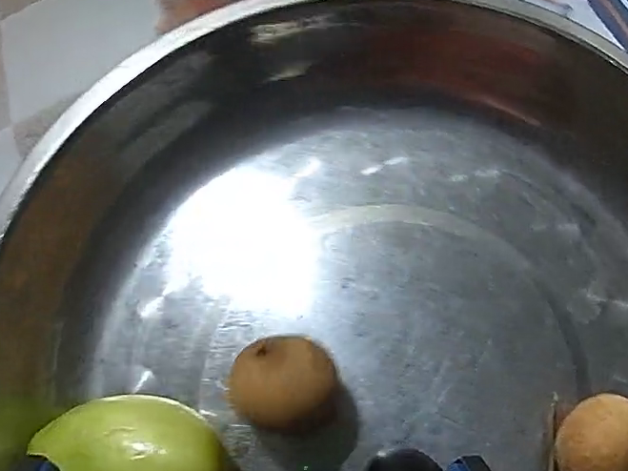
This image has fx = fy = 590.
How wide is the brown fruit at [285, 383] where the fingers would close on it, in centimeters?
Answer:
2.7 cm
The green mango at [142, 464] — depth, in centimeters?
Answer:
12.6 cm
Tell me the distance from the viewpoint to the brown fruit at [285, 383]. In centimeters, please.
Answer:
13.6 cm
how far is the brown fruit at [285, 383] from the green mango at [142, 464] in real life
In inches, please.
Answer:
1.5 in
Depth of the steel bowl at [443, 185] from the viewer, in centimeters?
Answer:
16.5 cm
